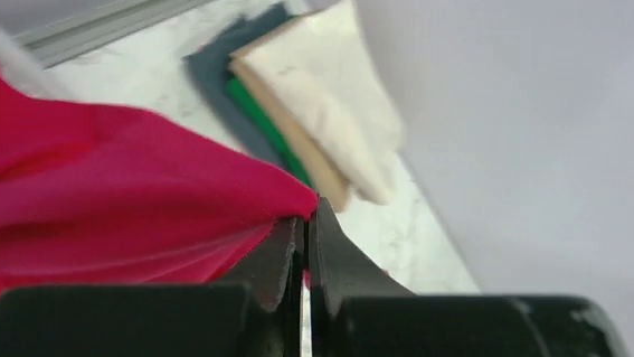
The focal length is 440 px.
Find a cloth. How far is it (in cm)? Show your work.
Location: (317, 67)
Endpoints: (294, 24), (387, 201)
Size in pixels = √((387 − 294)² + (201 − 24)²) = 200 px
True size ≈ 24.9 cm
Depth = focal length × true size ÷ size in pixels = 440 × 24.9 ÷ 200 = 54.8 cm
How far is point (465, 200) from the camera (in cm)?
80.8
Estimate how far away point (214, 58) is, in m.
0.533
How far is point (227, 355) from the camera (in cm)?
3.3
